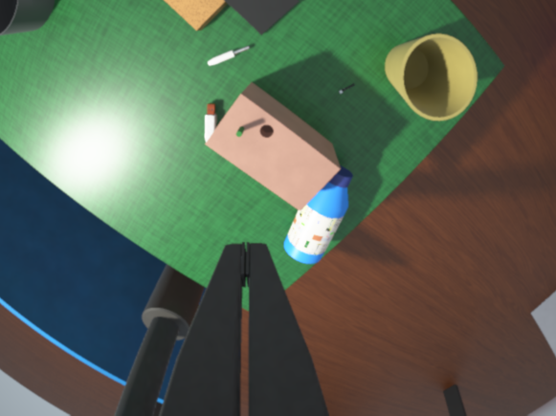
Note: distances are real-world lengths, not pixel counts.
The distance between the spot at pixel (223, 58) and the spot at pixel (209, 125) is 76 mm.
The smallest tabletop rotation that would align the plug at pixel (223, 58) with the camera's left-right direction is 20°.
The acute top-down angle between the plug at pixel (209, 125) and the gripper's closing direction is 83°.
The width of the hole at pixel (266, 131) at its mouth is 12 mm.
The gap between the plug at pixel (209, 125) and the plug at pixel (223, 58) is 42 mm.
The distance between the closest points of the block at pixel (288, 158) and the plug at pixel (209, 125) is 5 mm.
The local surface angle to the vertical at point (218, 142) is 90°.
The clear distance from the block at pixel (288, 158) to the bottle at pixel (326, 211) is 5 mm.
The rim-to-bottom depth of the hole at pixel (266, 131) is 16 mm.
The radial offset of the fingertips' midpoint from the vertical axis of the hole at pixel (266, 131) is 10 mm.
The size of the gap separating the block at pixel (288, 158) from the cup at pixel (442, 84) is 86 mm.
